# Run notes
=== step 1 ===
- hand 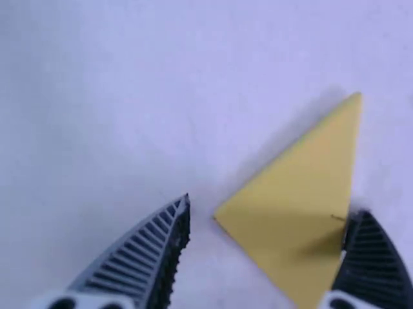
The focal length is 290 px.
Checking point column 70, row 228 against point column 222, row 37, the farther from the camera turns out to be point column 70, row 228.
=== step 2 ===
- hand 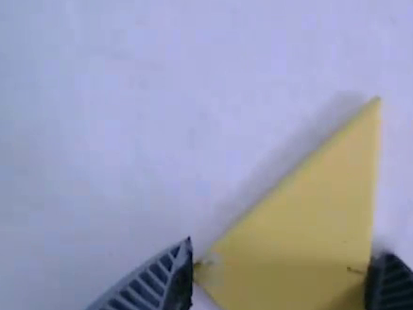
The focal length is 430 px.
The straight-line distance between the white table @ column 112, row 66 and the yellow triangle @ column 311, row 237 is 0.07 metres.
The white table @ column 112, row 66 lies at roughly 0.13 metres from the camera.
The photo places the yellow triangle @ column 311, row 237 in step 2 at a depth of 0.11 metres.
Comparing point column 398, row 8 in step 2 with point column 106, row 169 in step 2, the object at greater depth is point column 106, row 169 in step 2.
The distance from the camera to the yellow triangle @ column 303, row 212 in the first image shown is 0.12 metres.
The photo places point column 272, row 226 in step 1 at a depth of 0.13 metres.
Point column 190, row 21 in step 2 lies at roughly 0.12 metres from the camera.
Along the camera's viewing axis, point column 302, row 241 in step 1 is 0.13 metres out.
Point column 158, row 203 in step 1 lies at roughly 0.14 metres from the camera.
